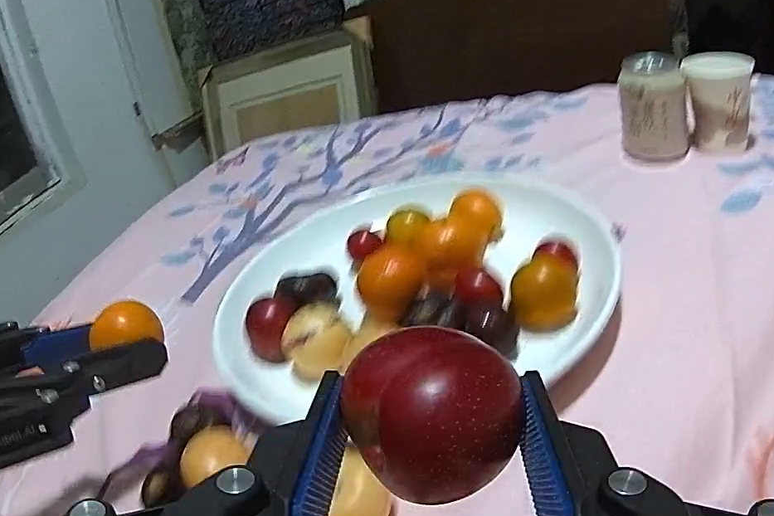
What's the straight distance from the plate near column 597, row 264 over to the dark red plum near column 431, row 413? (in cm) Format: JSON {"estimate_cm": 22.2}
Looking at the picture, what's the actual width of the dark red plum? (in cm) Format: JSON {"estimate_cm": 3.8}
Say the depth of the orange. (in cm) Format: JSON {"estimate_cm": 19.7}
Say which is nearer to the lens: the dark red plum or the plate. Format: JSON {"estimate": "dark red plum"}
